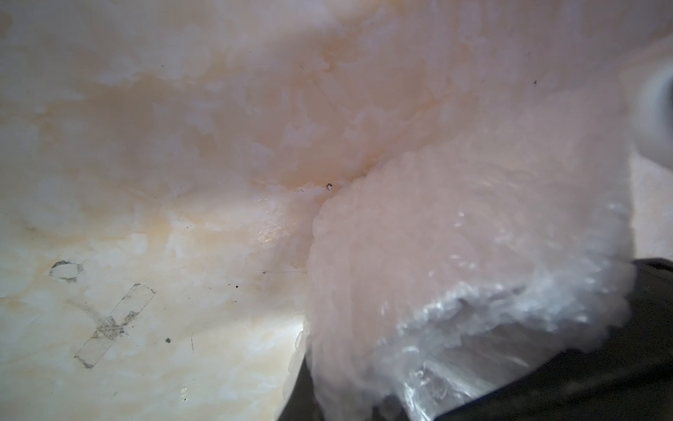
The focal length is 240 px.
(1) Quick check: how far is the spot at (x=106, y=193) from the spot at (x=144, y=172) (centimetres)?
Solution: 2.0
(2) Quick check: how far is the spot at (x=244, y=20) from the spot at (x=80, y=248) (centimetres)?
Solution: 13.2
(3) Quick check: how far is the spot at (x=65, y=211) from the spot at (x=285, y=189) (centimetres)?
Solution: 10.3
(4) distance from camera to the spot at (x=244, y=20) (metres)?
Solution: 0.101
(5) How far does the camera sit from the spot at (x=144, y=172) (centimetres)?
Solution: 11.3
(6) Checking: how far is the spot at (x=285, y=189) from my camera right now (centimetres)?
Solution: 13.1
